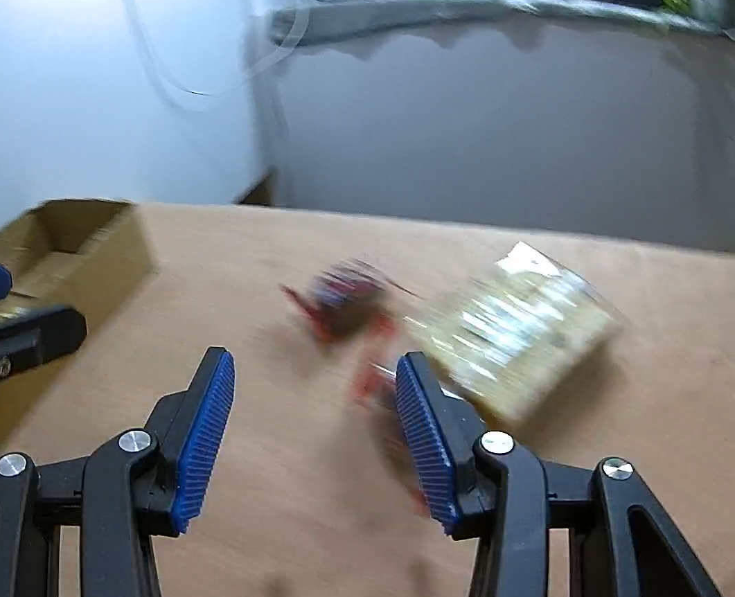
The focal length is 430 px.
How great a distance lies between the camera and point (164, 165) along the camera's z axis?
0.54 m

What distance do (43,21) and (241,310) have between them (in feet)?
1.28

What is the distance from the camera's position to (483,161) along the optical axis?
0.71m

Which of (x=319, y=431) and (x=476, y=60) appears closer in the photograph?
(x=319, y=431)

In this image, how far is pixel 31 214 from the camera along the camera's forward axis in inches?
13.11

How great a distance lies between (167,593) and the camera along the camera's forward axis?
0.458ft

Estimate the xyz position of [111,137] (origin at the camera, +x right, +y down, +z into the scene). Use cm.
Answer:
(-31.4, -19.6, 43.2)

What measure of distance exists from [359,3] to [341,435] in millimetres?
675

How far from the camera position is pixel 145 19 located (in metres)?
0.42

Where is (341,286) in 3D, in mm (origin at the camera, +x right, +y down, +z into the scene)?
(-16, -7, 257)

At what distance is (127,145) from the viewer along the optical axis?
46.0 cm

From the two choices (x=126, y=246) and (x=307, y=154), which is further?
(x=307, y=154)

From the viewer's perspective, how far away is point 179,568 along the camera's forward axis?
0.492 feet

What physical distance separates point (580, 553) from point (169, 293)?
0.32 metres

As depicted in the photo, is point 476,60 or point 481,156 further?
point 481,156

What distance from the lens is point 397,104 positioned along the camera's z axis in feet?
2.27

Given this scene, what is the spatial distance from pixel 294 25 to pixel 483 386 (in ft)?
2.29

